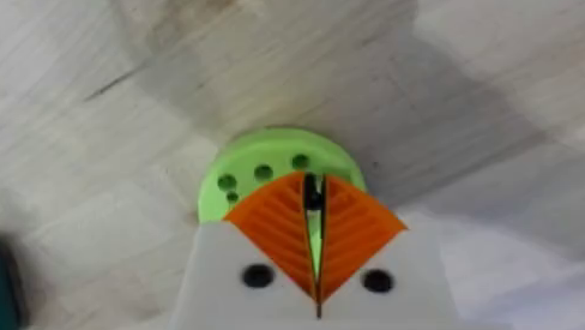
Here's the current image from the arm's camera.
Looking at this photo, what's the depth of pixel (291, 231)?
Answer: 141 millimetres
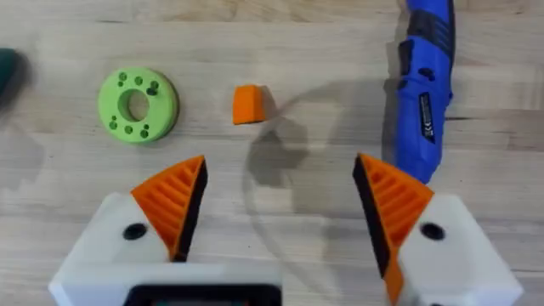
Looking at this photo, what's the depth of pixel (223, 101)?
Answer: 369 millimetres
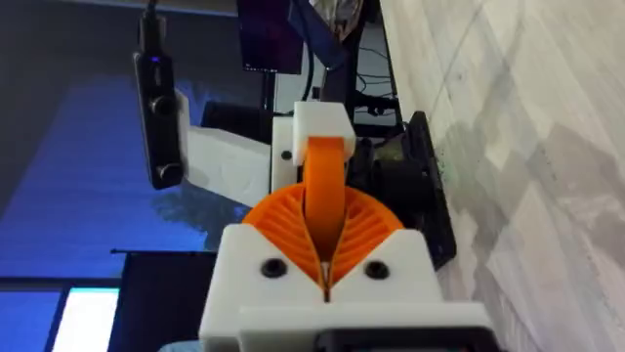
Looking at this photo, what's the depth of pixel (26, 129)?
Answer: 2563 millimetres
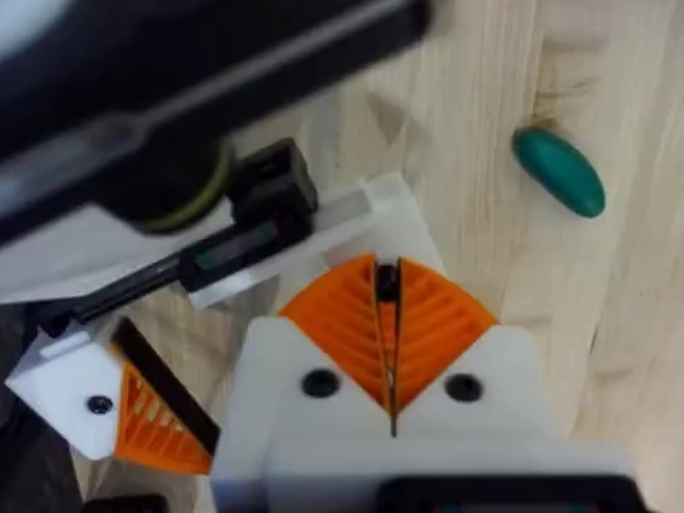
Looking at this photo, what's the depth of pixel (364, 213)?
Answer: 180 millimetres
